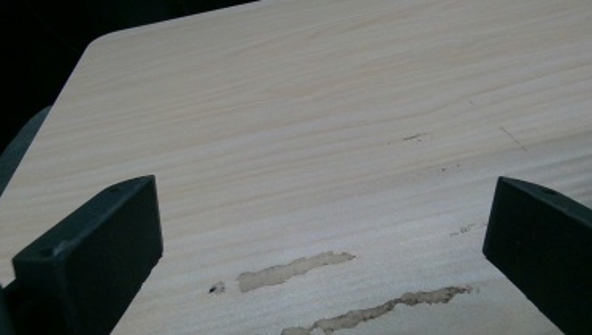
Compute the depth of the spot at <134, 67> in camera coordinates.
roughly 289 mm
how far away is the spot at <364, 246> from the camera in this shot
roughly 141 mm
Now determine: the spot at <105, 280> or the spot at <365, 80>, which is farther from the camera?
the spot at <365, 80>
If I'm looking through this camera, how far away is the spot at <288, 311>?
roughly 126 mm
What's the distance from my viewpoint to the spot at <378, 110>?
roughly 203 mm
